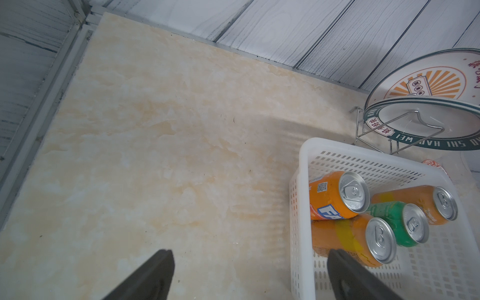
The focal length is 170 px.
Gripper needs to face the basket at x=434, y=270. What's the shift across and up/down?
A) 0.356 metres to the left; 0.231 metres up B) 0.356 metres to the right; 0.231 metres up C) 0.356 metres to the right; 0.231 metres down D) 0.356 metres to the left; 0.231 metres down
C
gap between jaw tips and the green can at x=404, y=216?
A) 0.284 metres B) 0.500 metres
A
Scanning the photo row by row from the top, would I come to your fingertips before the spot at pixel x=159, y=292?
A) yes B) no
A
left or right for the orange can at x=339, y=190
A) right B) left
A
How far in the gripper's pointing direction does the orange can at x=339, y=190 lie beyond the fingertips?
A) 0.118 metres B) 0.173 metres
A
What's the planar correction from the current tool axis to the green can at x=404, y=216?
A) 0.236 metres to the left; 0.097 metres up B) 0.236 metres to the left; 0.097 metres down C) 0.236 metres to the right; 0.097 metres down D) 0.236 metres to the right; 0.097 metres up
C
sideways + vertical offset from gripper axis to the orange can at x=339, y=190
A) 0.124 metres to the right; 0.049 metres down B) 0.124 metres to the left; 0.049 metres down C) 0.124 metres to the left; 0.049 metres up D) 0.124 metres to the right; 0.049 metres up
A
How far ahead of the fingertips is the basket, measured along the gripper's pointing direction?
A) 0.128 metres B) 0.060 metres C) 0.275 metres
A
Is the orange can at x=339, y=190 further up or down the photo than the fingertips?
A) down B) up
B
